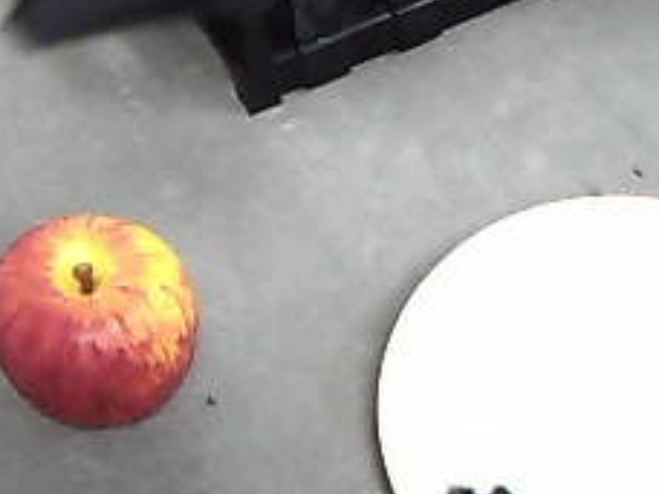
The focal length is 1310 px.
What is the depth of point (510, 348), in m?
0.522
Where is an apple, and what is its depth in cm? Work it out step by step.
Location: (88, 299)
Edge pixels: (91, 215), (91, 426)
Span in pixels = 426 - 215 = 211 px
Actual span: about 7.6 cm
Depth = focal length * actual span / span in pixels = 1310 * 7.6 / 211 = 47.2 cm
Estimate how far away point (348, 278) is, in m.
0.546
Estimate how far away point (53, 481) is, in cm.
48.4
